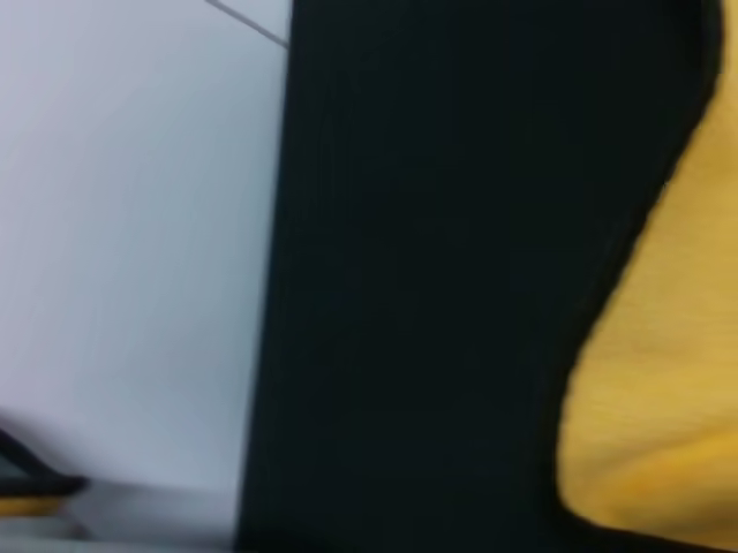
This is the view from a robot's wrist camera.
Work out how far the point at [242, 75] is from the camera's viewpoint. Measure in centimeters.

41.5 cm.

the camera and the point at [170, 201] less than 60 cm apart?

Yes.

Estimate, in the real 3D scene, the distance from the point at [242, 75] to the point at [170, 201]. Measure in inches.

3.9 in.

